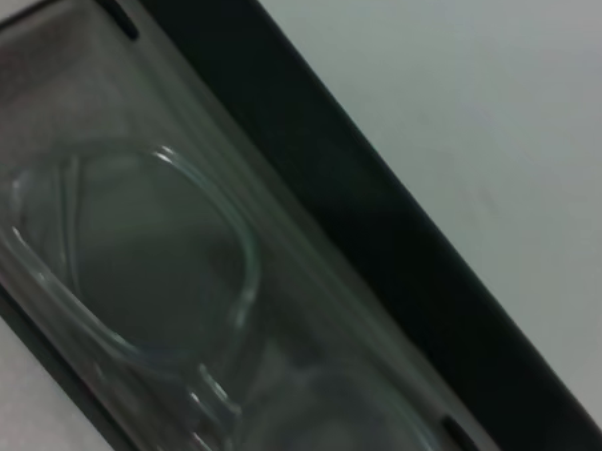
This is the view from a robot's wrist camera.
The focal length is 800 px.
How far does the camera sit from the case near (x=394, y=258)?
Roughly 6.0 in.

I need the actual distance from the case near (x=394, y=258) to pixel (x=456, y=240), not the on-screen one.
Approximately 3.3 in.

Give me the difference in range between pixel (x=456, y=240) and pixel (x=361, y=206), the first being farther.
My estimate is 3.2 in.

If I'm looking through this camera, how far away is pixel (x=364, y=44)?
9.5 in or so.

What's the camera-distance offset of pixel (x=589, y=49) beyond pixel (x=148, y=403)?
3.9 in farther.

If I'm looking through this camera, how far away is pixel (x=486, y=249)?
The camera is 9.3 in from pixel (x=486, y=249).

